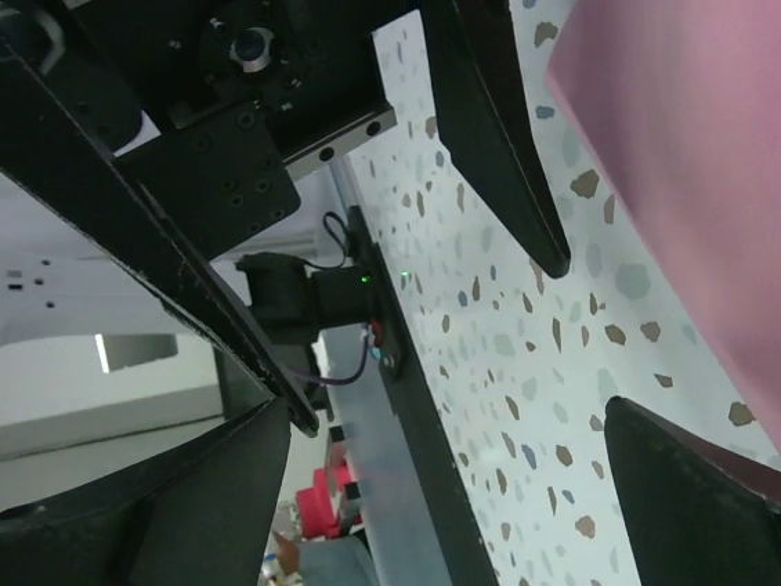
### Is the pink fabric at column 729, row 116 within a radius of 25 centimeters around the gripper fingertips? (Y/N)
Y

